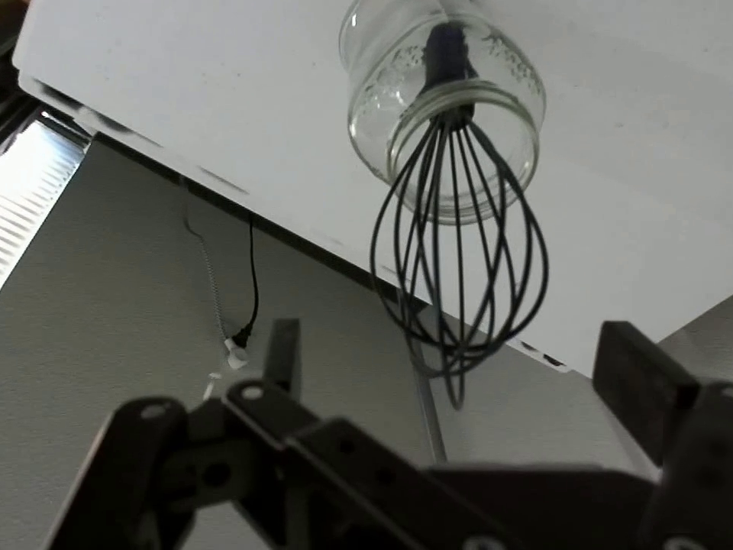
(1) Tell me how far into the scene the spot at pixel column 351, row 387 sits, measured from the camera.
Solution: 1001 mm
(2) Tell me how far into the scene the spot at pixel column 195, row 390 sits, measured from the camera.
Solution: 817 mm
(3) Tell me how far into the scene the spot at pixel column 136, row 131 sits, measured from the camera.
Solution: 400 mm
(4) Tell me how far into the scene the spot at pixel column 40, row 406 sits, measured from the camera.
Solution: 683 mm
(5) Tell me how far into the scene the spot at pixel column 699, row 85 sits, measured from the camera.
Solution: 400 mm
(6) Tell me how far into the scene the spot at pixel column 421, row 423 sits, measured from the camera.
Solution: 1050 mm
